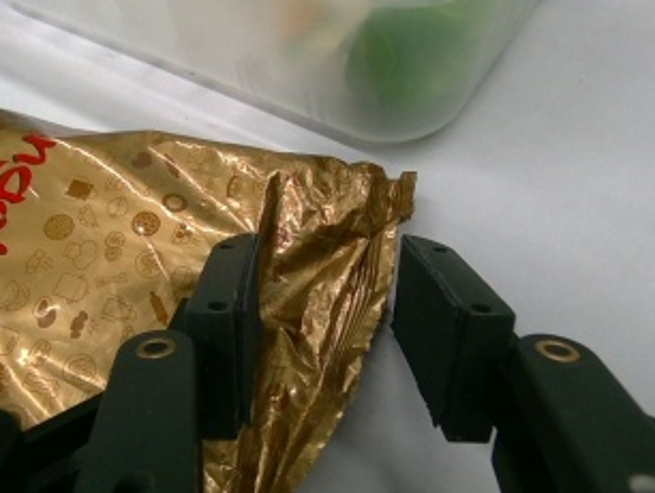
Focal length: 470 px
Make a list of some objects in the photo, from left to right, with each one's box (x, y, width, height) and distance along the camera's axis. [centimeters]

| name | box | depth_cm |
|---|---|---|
| translucent plastic container | [11, 0, 526, 141] | 11.1 |
| green object | [347, 0, 150, 111] | 10.1 |

